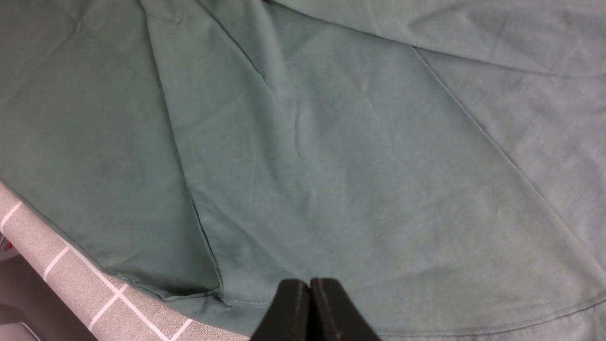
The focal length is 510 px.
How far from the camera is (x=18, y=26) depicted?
0.40m

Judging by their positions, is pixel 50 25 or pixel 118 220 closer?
pixel 118 220

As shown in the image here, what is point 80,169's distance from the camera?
358mm

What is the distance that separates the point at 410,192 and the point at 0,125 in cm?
29.6

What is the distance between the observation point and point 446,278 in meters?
0.33

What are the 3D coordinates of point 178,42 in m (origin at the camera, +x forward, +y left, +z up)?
(0.379, 0.092, 0.094)

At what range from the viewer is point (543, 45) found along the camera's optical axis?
0.35 m

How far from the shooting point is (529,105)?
1.136 ft

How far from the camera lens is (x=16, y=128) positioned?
0.37 m

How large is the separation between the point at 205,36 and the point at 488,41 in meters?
0.20

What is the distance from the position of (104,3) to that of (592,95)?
1.161 ft

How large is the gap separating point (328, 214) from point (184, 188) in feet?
0.33

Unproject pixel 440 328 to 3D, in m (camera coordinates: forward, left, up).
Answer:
(0.323, -0.086, -0.099)

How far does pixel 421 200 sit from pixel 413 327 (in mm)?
81

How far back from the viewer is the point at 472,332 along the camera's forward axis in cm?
32.0

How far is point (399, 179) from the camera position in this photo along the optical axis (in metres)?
0.34

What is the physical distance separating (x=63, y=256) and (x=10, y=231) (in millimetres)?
42

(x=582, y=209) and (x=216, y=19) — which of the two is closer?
(x=582, y=209)

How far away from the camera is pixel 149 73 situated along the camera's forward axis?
1.241 ft

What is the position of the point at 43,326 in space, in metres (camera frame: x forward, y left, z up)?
(0.528, 0.269, -0.162)

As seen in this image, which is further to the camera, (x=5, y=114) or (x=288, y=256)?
(x=5, y=114)
